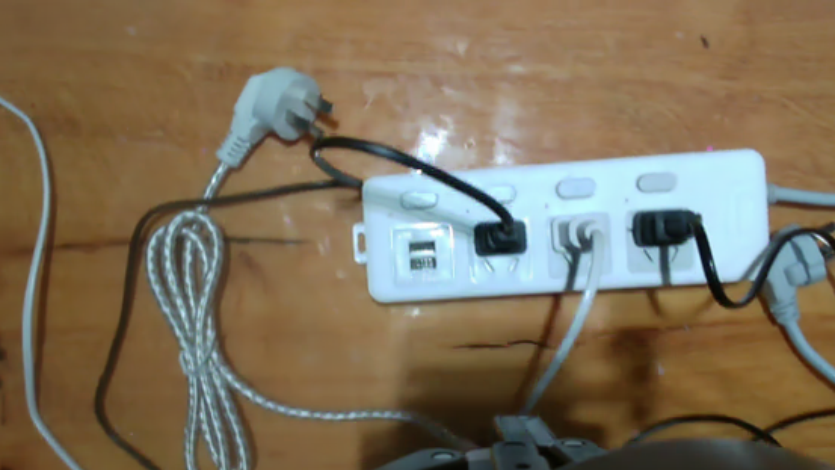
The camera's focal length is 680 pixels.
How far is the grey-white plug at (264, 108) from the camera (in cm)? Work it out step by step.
Actual size: about 3.5 cm
Edges: (252, 78), (276, 135)
Size in the image = sqrt((276 - 252)^2 + (135 - 78)^2) = 62 px
Depth = focal length * actual size / size in the image = 680 * 3.5 / 62 = 38.4 cm
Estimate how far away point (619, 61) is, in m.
0.395
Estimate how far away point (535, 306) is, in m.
0.398
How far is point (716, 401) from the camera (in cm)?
39.5
